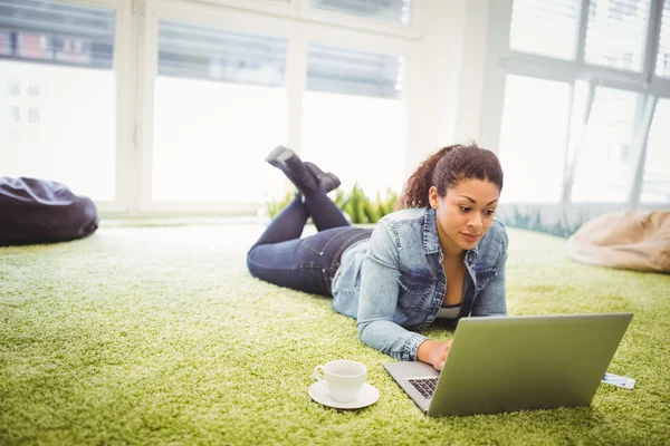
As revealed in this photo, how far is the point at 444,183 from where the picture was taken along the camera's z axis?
1357mm

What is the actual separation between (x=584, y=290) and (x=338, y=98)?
9.23 ft

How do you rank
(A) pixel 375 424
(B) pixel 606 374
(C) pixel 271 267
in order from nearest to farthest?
(A) pixel 375 424 → (B) pixel 606 374 → (C) pixel 271 267

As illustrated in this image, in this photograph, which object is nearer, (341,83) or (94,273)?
(94,273)

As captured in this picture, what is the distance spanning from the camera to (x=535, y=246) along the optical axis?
3.49m

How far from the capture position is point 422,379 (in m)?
1.20

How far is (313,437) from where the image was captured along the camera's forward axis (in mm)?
966

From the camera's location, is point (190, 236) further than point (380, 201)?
No

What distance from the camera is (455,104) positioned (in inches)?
169

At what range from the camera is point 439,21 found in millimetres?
4559

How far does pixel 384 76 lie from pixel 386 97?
0.19m

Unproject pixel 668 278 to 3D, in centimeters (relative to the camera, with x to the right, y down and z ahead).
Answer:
(175, 29, 277)

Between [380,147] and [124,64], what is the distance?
2.22 metres

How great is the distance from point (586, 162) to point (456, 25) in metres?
1.52

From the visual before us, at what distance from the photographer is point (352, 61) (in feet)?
15.0

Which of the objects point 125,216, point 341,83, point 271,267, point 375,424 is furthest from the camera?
point 341,83

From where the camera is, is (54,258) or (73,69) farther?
(73,69)

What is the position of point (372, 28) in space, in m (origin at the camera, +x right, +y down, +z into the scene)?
(0.32, -1.65, 4.48)

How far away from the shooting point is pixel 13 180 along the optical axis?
2705mm

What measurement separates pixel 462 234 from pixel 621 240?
7.29 ft

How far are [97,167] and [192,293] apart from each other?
2314mm

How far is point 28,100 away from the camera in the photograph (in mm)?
3590

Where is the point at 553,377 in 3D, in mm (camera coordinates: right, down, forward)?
(438, 310, 1061)
